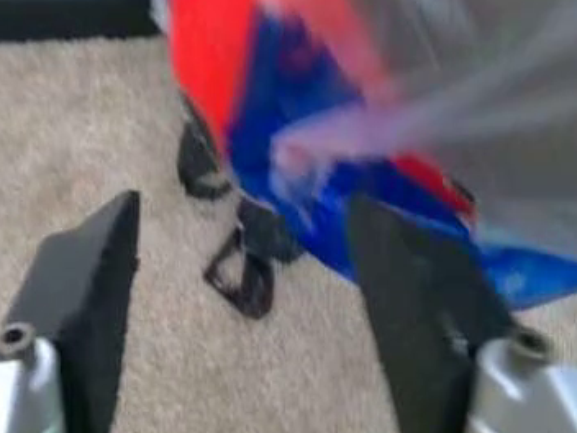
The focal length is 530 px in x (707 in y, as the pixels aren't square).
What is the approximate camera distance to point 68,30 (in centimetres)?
49.0

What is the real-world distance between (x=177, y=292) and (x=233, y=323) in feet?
0.17

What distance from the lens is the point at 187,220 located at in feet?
1.53

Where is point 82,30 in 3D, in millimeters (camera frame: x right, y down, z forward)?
(-200, -136, 496)

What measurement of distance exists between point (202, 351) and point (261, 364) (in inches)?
1.94

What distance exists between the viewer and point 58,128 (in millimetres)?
461

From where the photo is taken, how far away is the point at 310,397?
0.44 metres

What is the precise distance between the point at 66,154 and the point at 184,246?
0.407ft

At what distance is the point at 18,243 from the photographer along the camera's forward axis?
40.7 cm

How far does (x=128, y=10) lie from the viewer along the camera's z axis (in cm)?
50.3

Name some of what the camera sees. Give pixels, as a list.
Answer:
- bag [305,99]

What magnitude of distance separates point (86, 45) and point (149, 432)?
29.3cm

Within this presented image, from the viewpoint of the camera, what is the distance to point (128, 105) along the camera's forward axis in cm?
49.5

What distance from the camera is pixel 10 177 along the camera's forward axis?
427 mm

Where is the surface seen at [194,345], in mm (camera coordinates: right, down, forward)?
(-77, 78, 423)
